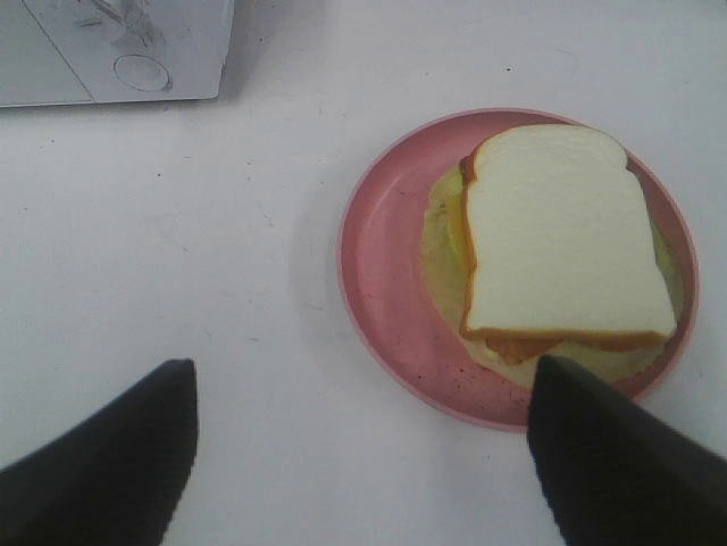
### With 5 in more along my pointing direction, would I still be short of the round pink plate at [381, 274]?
yes

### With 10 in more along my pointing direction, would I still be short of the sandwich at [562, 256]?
no

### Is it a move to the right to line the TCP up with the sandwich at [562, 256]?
yes

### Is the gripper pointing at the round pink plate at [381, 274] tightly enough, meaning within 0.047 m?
no

